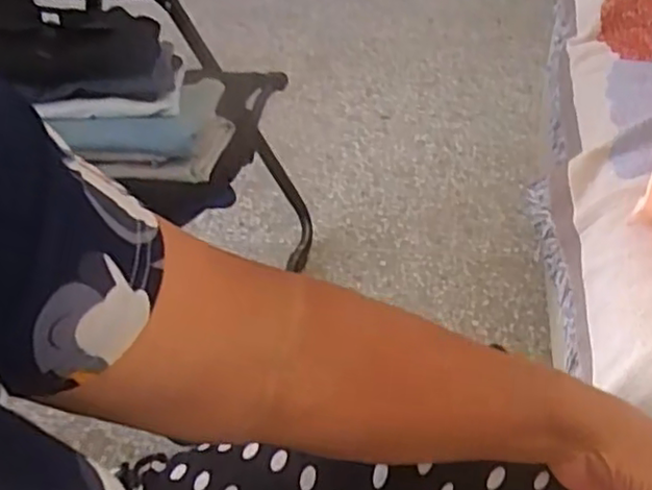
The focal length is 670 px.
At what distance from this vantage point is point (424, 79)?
1854 mm

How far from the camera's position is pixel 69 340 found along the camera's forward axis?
27.9 centimetres

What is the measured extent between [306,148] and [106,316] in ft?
4.311

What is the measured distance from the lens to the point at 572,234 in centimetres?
70.1

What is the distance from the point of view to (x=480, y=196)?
1.410 m

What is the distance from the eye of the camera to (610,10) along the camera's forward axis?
942mm

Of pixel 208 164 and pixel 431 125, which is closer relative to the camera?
pixel 208 164

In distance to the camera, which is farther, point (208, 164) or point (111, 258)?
point (208, 164)

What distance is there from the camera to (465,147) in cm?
155.5

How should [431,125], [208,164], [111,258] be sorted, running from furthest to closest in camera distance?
[431,125], [208,164], [111,258]

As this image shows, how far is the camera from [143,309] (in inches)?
11.68

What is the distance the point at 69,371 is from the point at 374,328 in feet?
0.500

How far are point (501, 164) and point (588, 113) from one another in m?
0.696

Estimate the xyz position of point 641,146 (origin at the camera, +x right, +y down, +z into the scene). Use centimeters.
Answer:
(35.6, -11.2, 70.5)

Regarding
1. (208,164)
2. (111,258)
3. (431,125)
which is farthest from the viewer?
(431,125)

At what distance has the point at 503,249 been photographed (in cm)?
124.7

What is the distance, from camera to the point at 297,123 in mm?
1679

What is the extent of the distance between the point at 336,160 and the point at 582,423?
122.1 cm

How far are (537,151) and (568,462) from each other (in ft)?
3.850

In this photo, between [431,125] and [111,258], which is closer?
[111,258]

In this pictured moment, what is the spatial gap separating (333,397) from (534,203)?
48.3 cm

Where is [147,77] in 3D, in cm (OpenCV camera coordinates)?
(-18.2, -17.9, 78.3)

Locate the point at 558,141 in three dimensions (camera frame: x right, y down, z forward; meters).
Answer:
(0.314, -0.140, 0.862)
